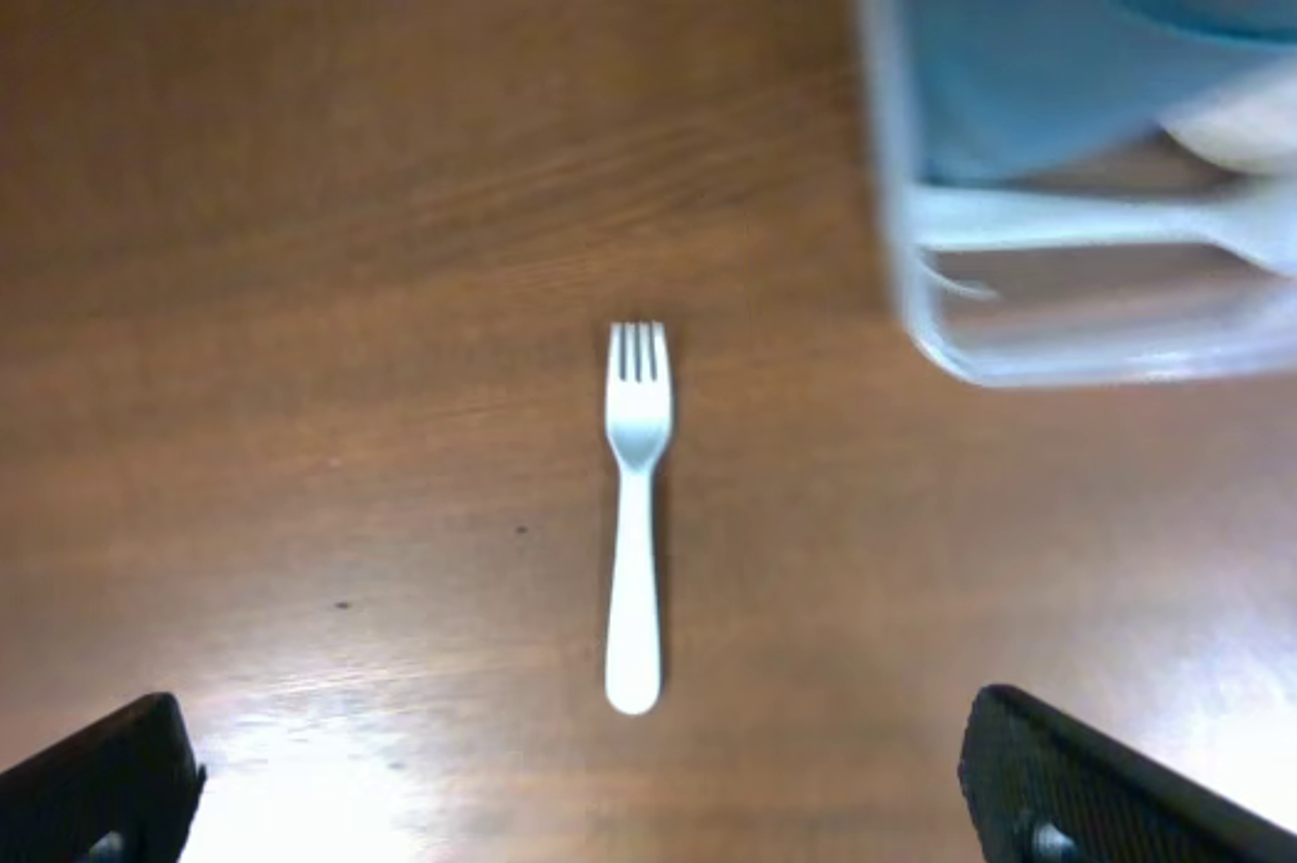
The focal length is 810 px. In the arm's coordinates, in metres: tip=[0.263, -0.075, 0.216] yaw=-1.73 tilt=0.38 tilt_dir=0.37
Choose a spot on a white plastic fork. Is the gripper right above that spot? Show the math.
White plastic fork: at (638, 348)
Spot straight below the gripper: (699, 458)
Gap right in the picture ≈ -0.024 m
Gap up in the picture ≈ 0.043 m
Picture right, in the arm's axes = (cos(yaw), sin(yaw)) = (cos(-1.73), sin(-1.73)) = (-0.159, -0.987)
Picture up, in the arm's axes = (-sin(yaw), cos(yaw)) = (0.987, -0.159)
Move = gap right × picture right + gap up × picture up = -0.024 × (-0.159, -0.987) + 0.043 × (0.987, -0.159) = (0.046, 0.017) m
New position = tip + move = (0.263, -0.075) + (0.046, 0.017) = (0.309, -0.058) m
Length of the move = √(0.046² + 0.017²) = 0.049 m
Lined up (within 0.02 m)? 0.049 ≥ 0.02, so no
